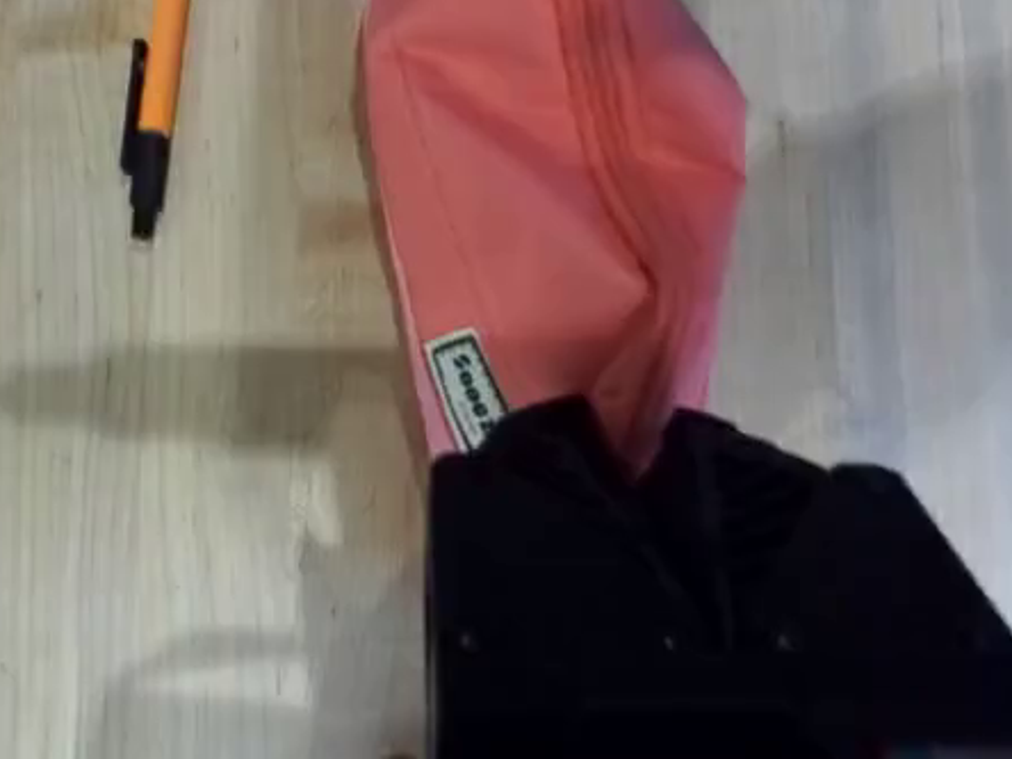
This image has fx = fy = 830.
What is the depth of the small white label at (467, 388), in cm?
20.4
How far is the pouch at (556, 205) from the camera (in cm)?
20.9
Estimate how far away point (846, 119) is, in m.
0.29
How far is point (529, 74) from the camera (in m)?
0.21
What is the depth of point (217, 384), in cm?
25.7
